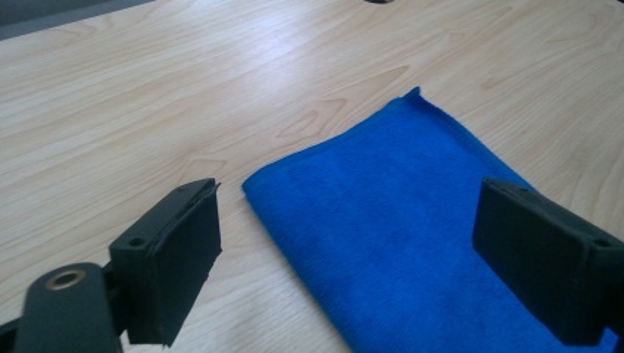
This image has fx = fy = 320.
1. is point (225, 18) nearer to camera compared to point (540, 159)
(yes/no)
No.
2. Camera-to-point (33, 77) range?
About 218 millimeters from the camera.
3. In terms of distance to the camera, which is greater: point (502, 321) or point (220, 68)?
Farther: point (220, 68)
4. If you stretched a string from point (412, 140) straight to point (33, 77), how long would it be?
About 264 millimeters, straight-line.
5. From the camera, how far is point (128, 184)?
Depth: 181 millimeters.
6. distance from camera to point (412, 140)?
It's roughly 213 millimeters from the lens.
7. Point (502, 321) from point (540, 159), distance?
That's roughly 127 millimeters.
